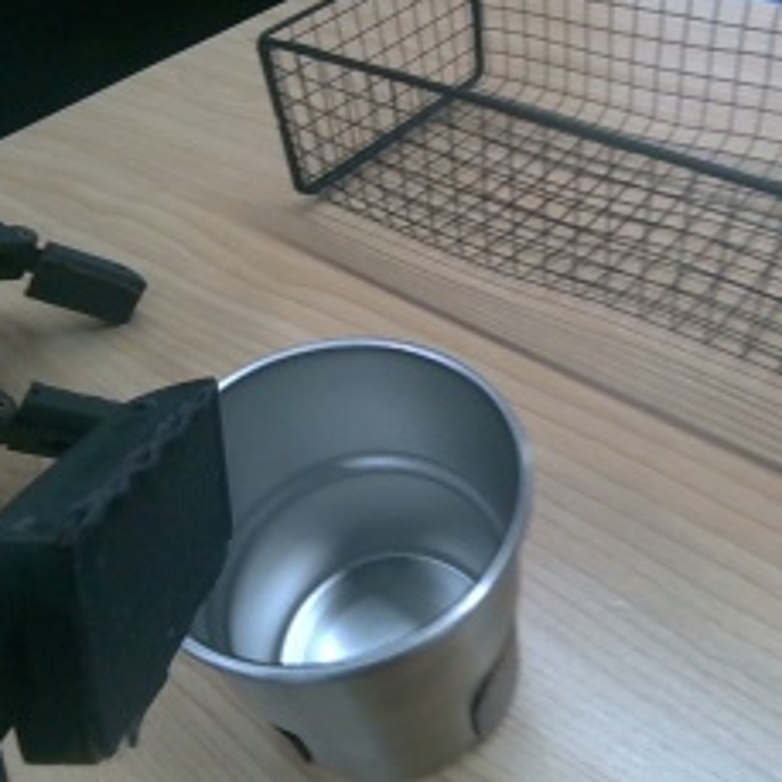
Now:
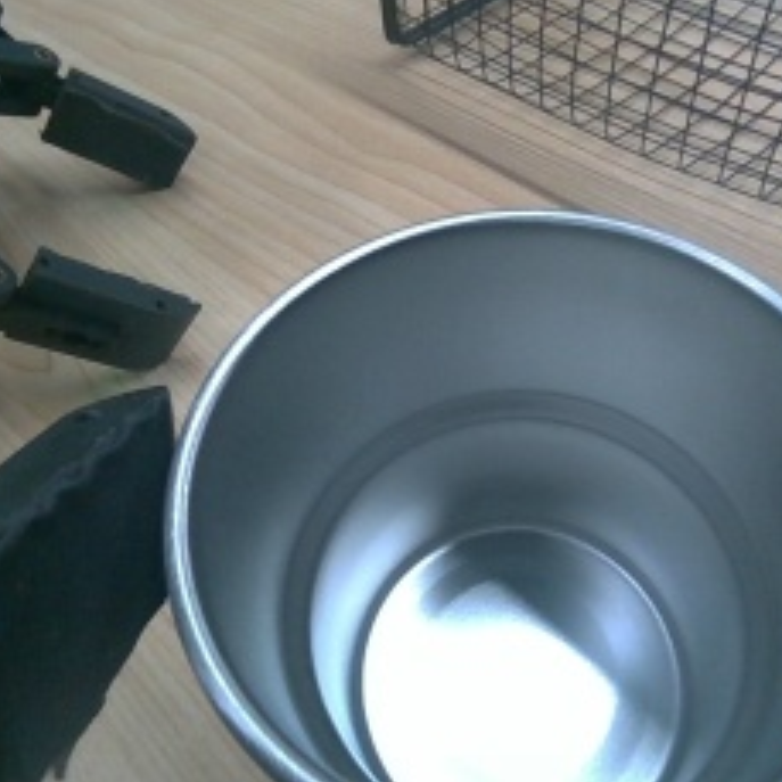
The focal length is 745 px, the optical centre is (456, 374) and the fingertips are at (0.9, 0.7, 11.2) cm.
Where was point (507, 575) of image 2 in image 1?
[383, 590]
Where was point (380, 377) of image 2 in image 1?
[267, 453]
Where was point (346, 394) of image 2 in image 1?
[245, 466]
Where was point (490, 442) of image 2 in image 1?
[358, 492]
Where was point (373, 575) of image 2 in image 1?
[278, 592]
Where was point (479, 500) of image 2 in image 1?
[357, 539]
